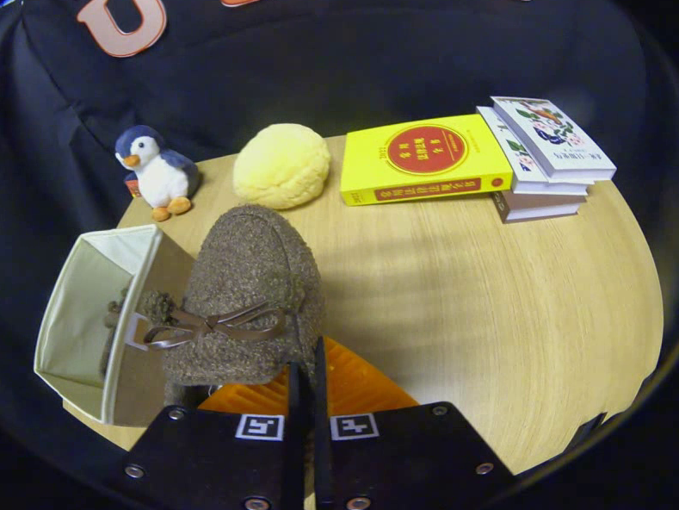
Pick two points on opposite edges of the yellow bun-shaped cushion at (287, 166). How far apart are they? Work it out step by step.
Actual size ≈ 15.4 cm
Edges: (239, 153), (327, 178)
Size in pixels = √((327 − 239)² + (178 − 153)²) = 91 px
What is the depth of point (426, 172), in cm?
39.4
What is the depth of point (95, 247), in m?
0.351
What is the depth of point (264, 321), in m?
0.124
